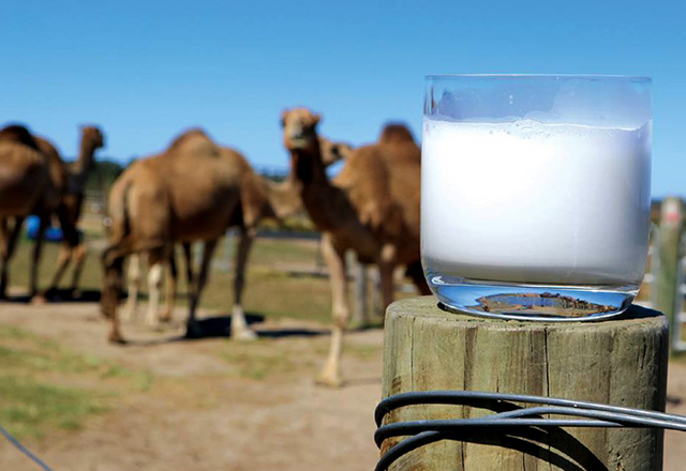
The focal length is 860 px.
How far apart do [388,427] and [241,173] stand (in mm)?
8776

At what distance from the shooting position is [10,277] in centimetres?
1462

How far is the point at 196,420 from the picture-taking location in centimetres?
600

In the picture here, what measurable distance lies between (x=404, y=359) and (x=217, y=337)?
859 centimetres

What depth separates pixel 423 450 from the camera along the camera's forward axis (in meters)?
1.20

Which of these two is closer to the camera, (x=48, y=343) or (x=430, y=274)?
(x=430, y=274)

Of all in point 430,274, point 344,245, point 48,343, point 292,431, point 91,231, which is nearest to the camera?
point 430,274

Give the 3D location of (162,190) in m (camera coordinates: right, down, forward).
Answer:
(-1.92, -0.48, 9.15)

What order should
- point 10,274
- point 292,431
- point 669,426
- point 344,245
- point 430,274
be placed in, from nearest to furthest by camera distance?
point 669,426, point 430,274, point 292,431, point 344,245, point 10,274

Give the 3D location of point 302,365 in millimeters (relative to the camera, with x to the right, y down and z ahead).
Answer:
(-382, 1236, 8156)

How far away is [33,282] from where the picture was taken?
11875mm

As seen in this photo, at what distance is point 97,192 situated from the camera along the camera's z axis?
39.2 meters

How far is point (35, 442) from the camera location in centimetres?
524

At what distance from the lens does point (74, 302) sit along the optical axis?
39.6ft

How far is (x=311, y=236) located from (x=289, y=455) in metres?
17.8

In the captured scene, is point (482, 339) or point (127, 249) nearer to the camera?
point (482, 339)

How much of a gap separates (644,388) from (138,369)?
699 cm

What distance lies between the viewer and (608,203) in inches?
47.8

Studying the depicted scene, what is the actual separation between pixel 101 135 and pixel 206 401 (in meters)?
7.51

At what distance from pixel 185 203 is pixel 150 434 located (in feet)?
13.3

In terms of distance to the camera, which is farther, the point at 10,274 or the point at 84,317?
the point at 10,274

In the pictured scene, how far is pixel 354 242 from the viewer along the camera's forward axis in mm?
6945

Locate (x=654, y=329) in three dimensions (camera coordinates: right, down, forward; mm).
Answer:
(442, 133, 1219)
